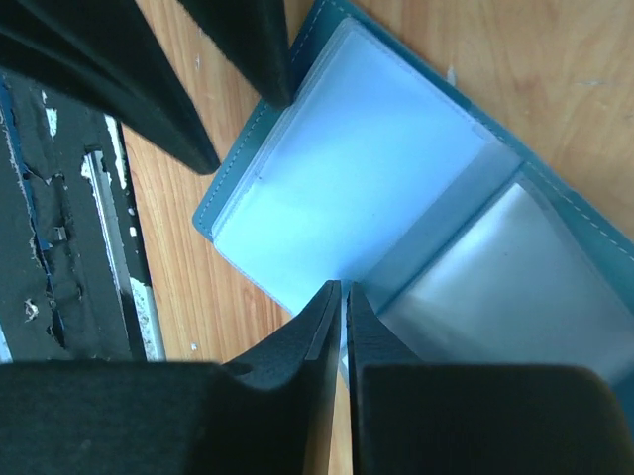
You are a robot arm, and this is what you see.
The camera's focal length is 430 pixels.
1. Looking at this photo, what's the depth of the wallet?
0.141 m
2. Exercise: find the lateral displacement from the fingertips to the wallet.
0.013 m right
